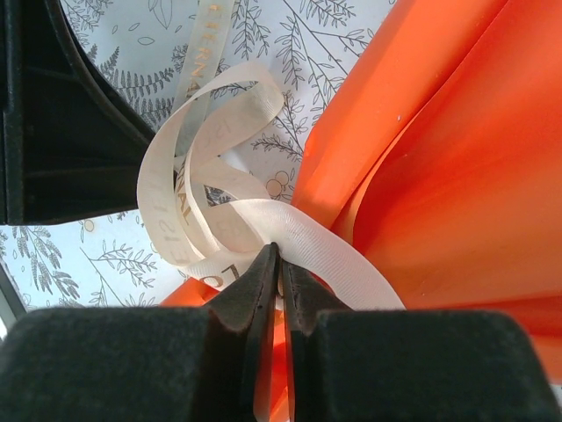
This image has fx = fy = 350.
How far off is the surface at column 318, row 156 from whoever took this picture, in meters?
0.146 meters, roughly.
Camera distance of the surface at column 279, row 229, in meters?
Approximately 0.133 meters.
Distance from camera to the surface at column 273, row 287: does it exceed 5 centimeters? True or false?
true
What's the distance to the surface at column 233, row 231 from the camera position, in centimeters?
Maybe 15.6 centimeters.
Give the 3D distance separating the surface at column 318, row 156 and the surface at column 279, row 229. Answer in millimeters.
About 36 millimeters apart.
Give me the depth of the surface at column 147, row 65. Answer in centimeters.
The depth is 22.3 centimeters.
